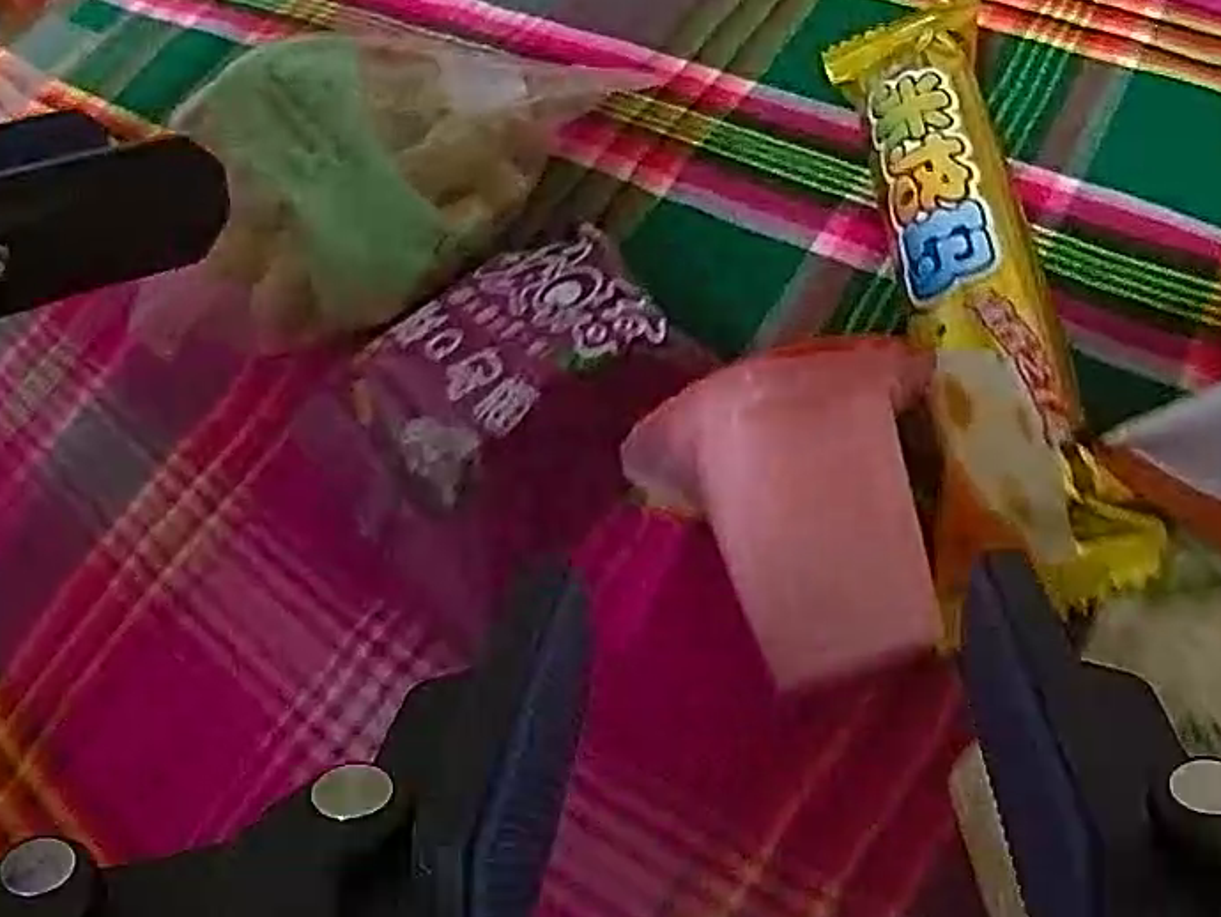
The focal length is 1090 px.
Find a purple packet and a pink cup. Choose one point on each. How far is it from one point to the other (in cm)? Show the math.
Purple packet: at (469, 439), depth: about 15.0 cm
Pink cup: at (774, 448), depth: about 14.4 cm
Difference in the image plane: about 4.3 cm
Depth difference = 15.0 - 14.4 = 0.6 cm
Total distance = sqrt(difference in the image plane^2 + depth difference^2) = sqrt(4.3^2 + 0.6^2) = 4.3 cm
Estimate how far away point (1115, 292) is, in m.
0.195
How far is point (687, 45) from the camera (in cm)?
25.7
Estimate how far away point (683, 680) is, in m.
0.160
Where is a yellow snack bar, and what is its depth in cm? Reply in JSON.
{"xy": [1030, 487], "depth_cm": 15.0}
